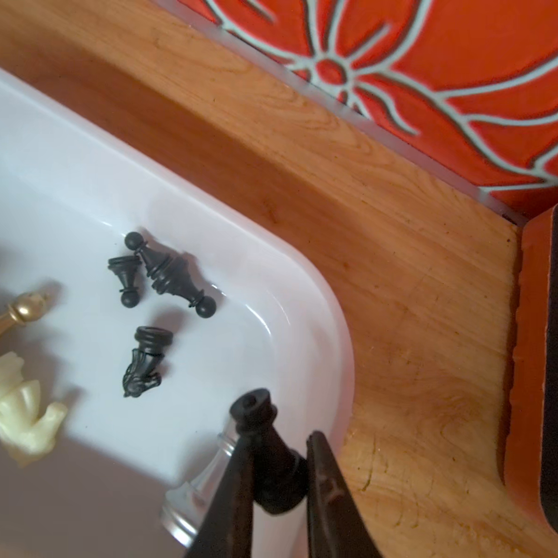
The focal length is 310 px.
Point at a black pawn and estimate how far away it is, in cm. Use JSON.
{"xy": [166, 268], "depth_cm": 15.7}
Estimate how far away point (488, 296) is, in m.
0.225
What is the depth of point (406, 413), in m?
0.189
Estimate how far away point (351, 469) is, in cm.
17.4
